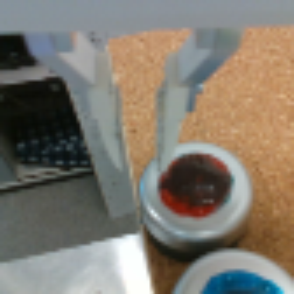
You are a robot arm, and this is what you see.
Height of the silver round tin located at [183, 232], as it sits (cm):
4.0
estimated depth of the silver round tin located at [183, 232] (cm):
20.2
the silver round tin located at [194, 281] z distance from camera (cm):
18.2
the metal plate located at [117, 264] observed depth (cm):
65.5
